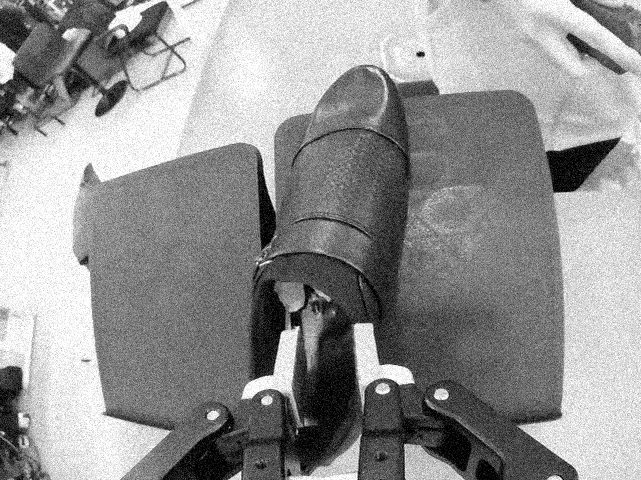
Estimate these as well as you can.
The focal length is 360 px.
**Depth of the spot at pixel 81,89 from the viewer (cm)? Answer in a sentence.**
Along the camera's viewing axis, the spot at pixel 81,89 is 262.8 cm out.

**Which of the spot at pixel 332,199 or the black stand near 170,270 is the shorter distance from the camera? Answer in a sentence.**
Comparing how far the spot at pixel 332,199 and the black stand near 170,270 are from the camera, the nearer is the spot at pixel 332,199.

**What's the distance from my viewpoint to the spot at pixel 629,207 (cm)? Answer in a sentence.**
The spot at pixel 629,207 appears at a camera distance of 28.7 cm.

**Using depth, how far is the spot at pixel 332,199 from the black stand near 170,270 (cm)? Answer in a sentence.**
The black stand near 170,270 lies at a distance from the spot at pixel 332,199 of about 18.1 cm.

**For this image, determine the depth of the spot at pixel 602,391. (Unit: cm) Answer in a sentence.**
The image puts the spot at pixel 602,391 at a depth of 24.5 cm.

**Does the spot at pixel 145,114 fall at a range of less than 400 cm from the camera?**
yes

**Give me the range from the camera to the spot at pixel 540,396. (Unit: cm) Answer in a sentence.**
The distance between the lens and the spot at pixel 540,396 is 21.3 cm.

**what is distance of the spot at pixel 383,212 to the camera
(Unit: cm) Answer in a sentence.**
The spot at pixel 383,212 lies at roughly 20.4 cm from the camera.

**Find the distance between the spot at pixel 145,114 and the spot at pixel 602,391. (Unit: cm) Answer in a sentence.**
The spot at pixel 602,391 lies at a distance from the spot at pixel 145,114 of about 252.9 cm.

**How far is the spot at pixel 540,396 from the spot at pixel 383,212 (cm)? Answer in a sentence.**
The vector from the spot at pixel 540,396 to the spot at pixel 383,212 has a length of 17.6 cm.

